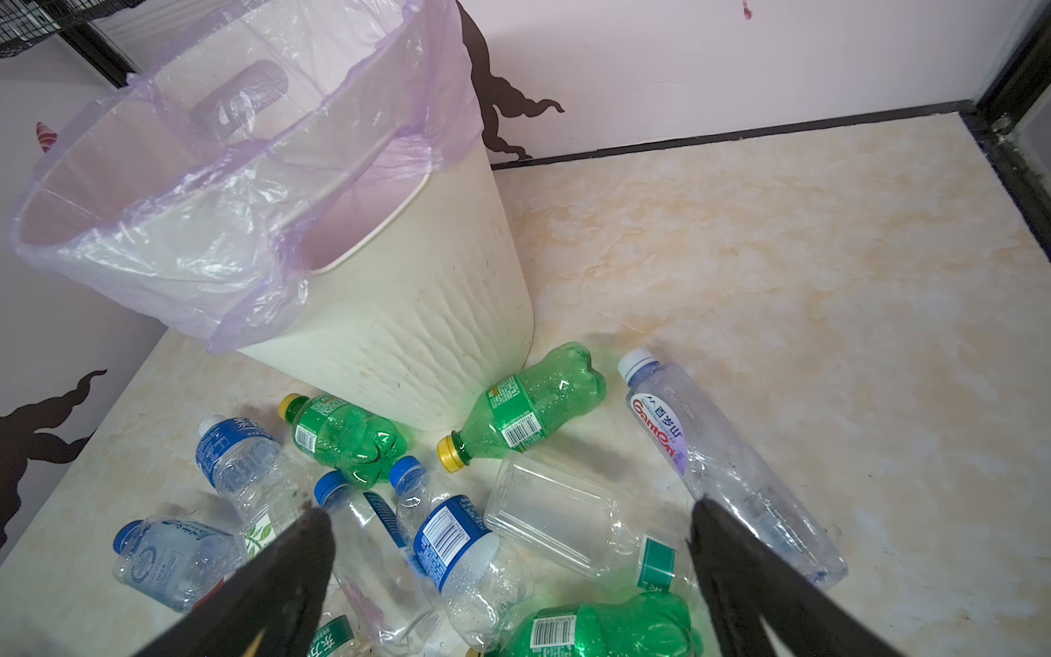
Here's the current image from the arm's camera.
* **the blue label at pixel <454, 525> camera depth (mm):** 288
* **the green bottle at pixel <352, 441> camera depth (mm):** 351
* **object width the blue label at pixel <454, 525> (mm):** 38
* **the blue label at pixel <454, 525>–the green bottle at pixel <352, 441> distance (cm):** 13
